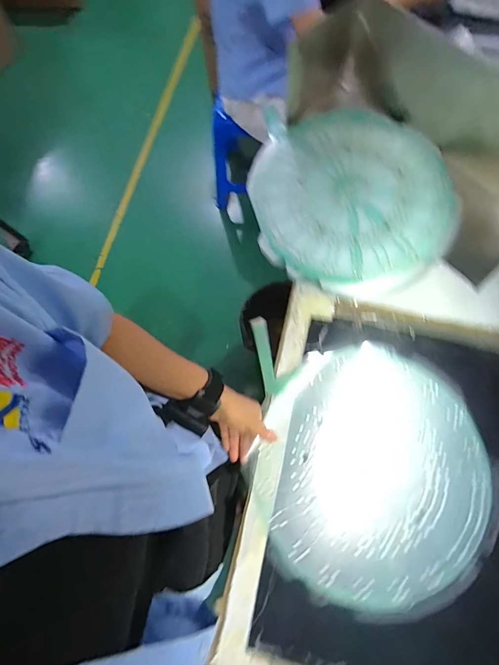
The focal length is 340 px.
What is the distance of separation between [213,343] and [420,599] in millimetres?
1093

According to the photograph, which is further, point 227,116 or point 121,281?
point 121,281

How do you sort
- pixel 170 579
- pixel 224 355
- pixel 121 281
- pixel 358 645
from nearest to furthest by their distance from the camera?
pixel 170 579, pixel 358 645, pixel 224 355, pixel 121 281

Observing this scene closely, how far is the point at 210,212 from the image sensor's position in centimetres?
166.3

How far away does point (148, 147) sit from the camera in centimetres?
175.1

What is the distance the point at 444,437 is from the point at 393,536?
0.538 feet

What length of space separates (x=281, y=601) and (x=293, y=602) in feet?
0.056

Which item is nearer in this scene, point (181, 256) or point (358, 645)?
point (358, 645)

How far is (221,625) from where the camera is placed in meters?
0.458

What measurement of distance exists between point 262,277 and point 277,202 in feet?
3.286

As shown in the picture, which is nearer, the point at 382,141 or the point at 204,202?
the point at 382,141

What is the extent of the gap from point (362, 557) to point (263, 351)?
12.64 inches

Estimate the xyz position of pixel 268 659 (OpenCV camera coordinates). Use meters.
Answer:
(0.025, 0.437, 0.448)

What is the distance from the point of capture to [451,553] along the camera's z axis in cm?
46.8

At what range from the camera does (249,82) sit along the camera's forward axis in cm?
104.4

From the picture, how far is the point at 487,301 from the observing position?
1.854 ft

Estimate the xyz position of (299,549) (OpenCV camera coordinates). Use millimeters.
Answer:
(71, 310, 480)

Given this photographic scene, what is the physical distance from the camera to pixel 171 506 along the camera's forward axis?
0.708 ft

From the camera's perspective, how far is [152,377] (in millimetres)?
455

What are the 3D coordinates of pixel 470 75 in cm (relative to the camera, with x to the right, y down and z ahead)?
(38.0, -44.1, 57.8)

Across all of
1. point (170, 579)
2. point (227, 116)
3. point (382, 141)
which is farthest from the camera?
point (227, 116)

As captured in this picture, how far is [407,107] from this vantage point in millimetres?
650

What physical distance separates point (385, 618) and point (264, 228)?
61.7 cm
